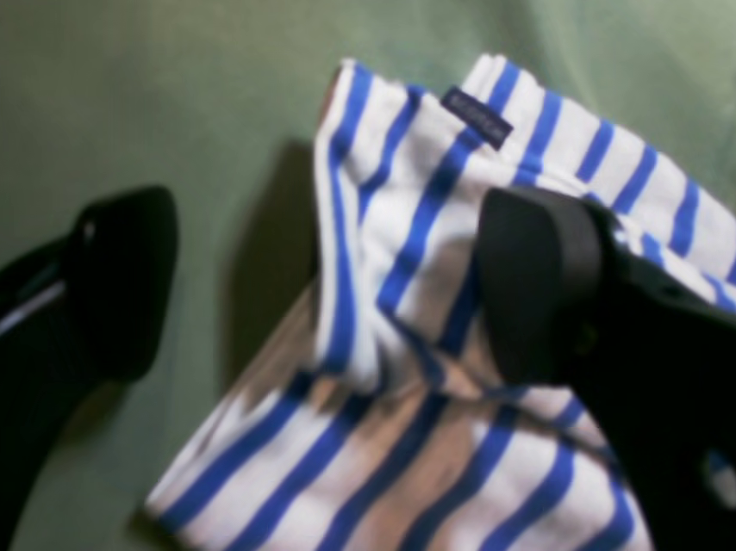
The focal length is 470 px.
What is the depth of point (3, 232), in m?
0.125
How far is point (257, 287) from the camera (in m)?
0.133
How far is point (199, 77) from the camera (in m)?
0.149
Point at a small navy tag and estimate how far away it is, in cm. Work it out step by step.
Pixel: (470, 110)
Edges: (447, 91), (505, 138)
Apparent size = sqrt((505 - 447)^2 + (138 - 91)^2) = 75 px
Actual size ≈ 1.9 cm
Distance = focal length * actual size / apparent size = 470 * 1.9 / 75 = 11.9 cm
